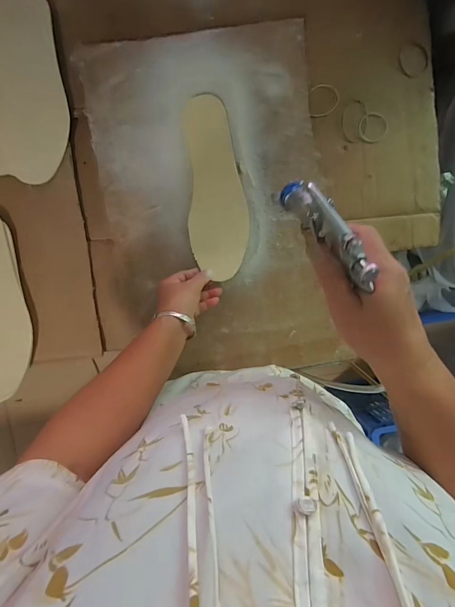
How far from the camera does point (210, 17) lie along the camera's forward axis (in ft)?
1.73

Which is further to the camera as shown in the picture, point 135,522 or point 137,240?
point 137,240

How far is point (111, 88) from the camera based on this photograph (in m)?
0.50

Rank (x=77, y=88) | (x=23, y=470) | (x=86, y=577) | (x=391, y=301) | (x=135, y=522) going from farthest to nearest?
(x=77, y=88) > (x=23, y=470) > (x=391, y=301) > (x=135, y=522) > (x=86, y=577)

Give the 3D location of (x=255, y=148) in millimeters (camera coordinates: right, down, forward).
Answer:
(45, -250, 527)

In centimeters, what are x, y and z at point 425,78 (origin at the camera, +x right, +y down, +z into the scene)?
(33.5, -38.0, 55.2)

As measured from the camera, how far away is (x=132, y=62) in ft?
1.64

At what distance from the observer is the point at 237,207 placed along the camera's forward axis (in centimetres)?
53.0

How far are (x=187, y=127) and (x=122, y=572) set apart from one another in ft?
1.75

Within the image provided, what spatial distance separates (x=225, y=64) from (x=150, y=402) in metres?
0.51

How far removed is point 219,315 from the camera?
557mm

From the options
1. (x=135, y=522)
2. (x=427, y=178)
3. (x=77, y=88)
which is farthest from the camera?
(x=427, y=178)

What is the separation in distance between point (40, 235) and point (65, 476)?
38.9cm

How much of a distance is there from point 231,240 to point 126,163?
0.21 m

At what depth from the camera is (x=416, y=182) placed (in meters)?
0.57

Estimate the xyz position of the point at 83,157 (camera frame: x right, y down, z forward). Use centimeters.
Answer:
(-22.9, -23.1, 51.9)

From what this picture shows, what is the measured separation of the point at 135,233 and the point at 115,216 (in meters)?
0.04

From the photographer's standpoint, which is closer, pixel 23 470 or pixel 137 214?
pixel 23 470

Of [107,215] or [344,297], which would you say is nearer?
[344,297]

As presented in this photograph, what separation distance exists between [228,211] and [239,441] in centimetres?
38.0

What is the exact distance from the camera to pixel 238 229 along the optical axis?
53.1 cm

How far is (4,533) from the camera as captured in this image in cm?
21.0

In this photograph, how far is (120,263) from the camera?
20.95 inches
